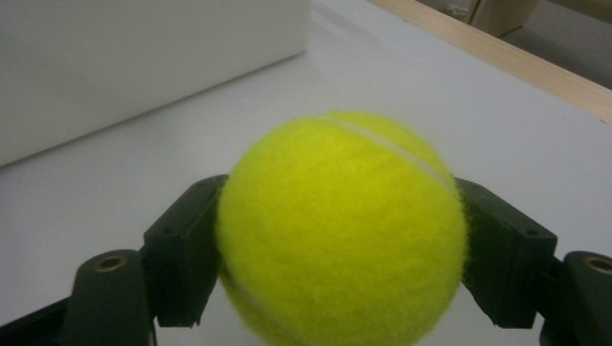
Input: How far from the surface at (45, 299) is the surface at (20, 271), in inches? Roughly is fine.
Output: 1 in
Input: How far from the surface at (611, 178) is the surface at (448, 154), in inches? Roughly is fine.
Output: 4 in
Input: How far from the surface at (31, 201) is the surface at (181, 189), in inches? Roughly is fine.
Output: 3 in
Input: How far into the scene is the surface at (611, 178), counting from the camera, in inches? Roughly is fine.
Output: 8 in
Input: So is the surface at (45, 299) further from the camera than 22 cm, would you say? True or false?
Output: False
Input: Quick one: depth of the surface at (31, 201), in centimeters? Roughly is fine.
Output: 18 cm
